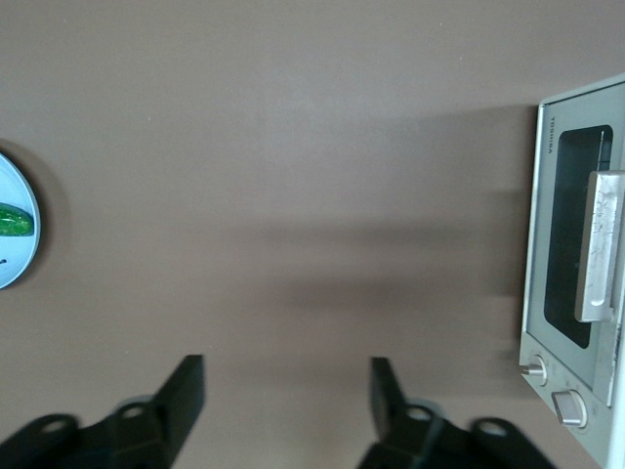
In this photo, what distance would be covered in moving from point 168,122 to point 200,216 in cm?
13.4

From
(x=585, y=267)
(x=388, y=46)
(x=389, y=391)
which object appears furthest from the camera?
(x=388, y=46)

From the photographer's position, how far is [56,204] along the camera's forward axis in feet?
1.760

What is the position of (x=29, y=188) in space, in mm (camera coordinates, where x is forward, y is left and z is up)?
(514, 396, 65)

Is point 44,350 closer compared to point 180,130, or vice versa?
point 180,130

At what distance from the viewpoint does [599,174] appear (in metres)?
0.311

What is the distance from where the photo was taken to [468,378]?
21.85 inches

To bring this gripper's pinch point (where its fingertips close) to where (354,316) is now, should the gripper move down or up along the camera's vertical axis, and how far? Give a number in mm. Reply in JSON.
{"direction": "down", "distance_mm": 64}

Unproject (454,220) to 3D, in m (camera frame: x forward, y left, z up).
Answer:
(0.513, -0.188, 0.020)

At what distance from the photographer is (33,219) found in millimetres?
525

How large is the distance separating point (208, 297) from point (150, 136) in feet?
0.787

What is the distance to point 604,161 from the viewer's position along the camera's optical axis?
0.344 m

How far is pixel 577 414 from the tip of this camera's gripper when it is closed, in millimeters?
378

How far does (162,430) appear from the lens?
0.352 ft

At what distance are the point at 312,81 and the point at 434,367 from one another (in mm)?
440

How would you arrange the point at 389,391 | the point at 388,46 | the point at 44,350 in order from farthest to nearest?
the point at 44,350 → the point at 388,46 → the point at 389,391

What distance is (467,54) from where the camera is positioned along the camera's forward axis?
0.474 meters

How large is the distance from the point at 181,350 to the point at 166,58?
1.364 feet

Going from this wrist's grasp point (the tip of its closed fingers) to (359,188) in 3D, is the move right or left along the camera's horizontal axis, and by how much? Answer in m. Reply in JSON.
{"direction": "right", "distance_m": 0.068}

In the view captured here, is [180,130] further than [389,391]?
Yes

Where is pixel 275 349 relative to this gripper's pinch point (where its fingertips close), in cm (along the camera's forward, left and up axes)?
(40.6, 5.2, -11.7)

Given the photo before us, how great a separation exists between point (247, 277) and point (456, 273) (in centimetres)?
29.6

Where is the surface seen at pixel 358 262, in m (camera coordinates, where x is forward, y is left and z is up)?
(0.531, -0.059, -0.038)

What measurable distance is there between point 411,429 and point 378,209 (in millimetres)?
434

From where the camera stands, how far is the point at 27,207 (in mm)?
527

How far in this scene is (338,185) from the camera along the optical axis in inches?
20.18
